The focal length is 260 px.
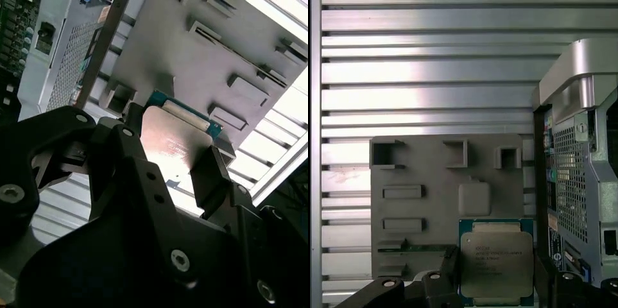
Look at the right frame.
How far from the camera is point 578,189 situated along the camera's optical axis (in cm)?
23.9

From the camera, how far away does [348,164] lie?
0.381 m

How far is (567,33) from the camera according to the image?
37.2 cm

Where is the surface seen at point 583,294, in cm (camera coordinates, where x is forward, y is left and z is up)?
(9.5, -4.7, -5.5)

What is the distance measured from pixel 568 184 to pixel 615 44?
141 millimetres

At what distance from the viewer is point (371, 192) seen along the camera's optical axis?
371 mm

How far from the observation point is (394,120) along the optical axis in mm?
381

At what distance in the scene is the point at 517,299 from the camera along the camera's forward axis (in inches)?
5.69

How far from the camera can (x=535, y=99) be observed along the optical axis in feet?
1.125

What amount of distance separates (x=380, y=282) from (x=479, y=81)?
31.8cm

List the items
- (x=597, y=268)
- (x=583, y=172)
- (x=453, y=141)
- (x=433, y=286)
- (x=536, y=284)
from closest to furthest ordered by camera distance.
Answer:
(x=433, y=286) < (x=536, y=284) < (x=597, y=268) < (x=583, y=172) < (x=453, y=141)

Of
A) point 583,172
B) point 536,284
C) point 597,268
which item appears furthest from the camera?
point 583,172

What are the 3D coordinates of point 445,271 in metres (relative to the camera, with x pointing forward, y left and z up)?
(0.124, 0.009, -0.057)

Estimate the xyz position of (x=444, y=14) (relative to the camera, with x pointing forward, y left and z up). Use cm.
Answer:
(38.2, 2.9, 20.8)

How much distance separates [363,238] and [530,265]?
0.300 m

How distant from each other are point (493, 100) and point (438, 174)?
13.5 centimetres

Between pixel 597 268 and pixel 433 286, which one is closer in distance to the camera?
pixel 433 286

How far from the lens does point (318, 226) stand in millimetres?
379

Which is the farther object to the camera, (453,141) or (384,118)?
(384,118)

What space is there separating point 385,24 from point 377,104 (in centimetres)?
12.0

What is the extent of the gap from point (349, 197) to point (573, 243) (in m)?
0.308

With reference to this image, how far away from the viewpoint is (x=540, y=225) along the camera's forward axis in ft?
1.138

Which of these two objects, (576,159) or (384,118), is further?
(384,118)
